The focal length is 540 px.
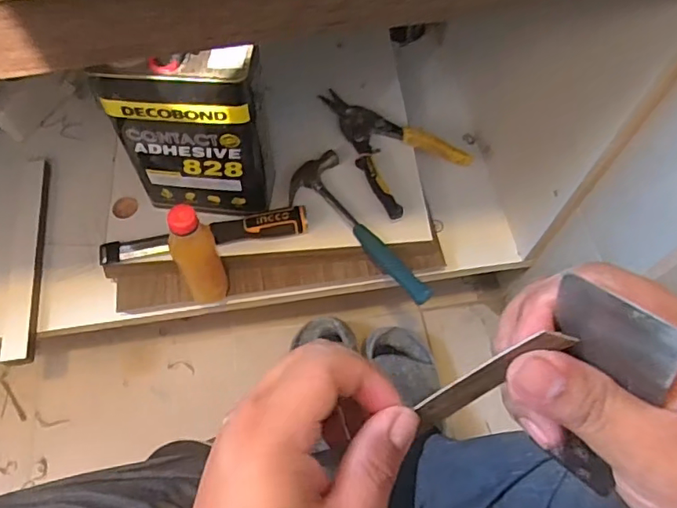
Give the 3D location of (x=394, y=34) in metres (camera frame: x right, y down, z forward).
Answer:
(0.096, -0.386, 0.967)

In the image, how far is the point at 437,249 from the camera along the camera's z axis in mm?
736

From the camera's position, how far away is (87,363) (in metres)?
0.808

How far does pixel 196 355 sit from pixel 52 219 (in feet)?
0.966

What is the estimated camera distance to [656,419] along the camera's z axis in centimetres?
19.4

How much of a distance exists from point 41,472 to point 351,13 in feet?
2.414

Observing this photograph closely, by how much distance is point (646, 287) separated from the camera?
0.668ft

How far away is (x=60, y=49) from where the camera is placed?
33.6 cm

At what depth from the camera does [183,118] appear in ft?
1.837

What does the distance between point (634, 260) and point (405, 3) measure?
393 mm

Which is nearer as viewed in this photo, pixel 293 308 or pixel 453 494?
pixel 453 494

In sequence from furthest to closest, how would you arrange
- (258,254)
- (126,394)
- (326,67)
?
(326,67), (126,394), (258,254)

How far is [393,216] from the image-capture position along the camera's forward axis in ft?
2.358

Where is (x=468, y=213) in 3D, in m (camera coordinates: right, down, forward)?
(0.180, -0.057, 0.775)

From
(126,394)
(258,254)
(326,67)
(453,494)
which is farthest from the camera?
(326,67)

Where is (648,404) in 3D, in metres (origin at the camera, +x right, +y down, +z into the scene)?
(0.107, 0.052, 0.198)

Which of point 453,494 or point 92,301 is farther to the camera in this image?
point 92,301

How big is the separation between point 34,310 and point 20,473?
24.6cm

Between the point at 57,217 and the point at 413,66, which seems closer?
the point at 57,217

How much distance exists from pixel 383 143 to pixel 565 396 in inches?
24.11

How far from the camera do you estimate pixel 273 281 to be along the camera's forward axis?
0.712 metres

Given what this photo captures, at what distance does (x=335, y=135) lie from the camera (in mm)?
792

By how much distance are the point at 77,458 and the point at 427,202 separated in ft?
2.029
